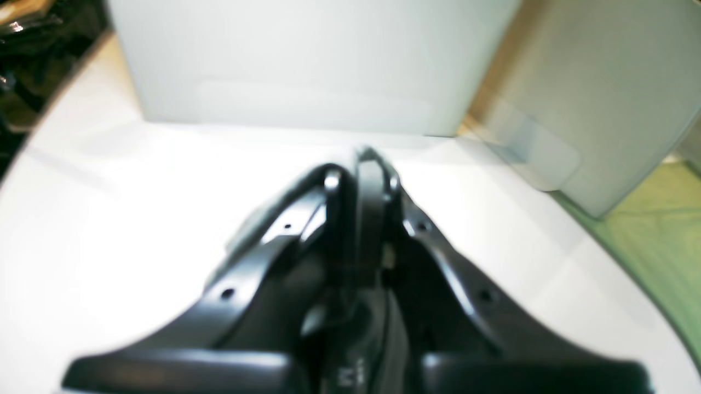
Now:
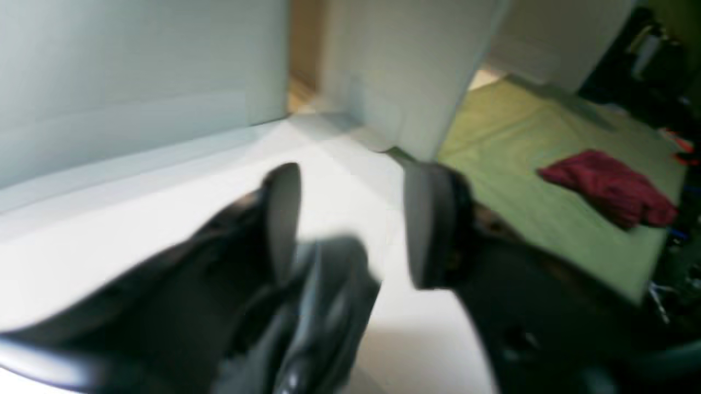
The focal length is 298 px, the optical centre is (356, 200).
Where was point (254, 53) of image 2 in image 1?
[454, 73]
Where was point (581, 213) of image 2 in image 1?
out of view
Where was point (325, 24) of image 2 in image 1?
[515, 61]
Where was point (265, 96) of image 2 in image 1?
[445, 110]
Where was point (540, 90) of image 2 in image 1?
out of view
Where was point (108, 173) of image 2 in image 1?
[315, 138]
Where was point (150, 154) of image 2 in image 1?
[344, 133]
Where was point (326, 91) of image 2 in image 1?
[493, 123]
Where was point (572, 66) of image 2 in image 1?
out of view
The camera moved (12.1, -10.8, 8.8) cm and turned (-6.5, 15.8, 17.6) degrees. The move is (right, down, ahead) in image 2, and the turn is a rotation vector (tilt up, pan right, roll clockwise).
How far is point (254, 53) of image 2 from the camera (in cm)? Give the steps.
Match in image 1: (454, 73)
Lens distortion: small
Corrected for the turn = (454, 73) rotated by (6.5, -15.8, -17.6) degrees = (324, 24)
Parallax in x = 324 - 254 = 70 px
Pixels from centre = 324 - 356 = -32 px
Depth = (focal length * move right - pixels from centre * move ahead) / parallax = (298 * 12.1 - (-32) * 8.8) / 70 = (3605.8 - (-281.6)) / 70 = 3887.4 / 70 = 55.5 cm
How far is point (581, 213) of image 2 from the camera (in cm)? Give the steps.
Match in image 1: out of view, so can't triangulate
Depth by eye: about 63.1 cm
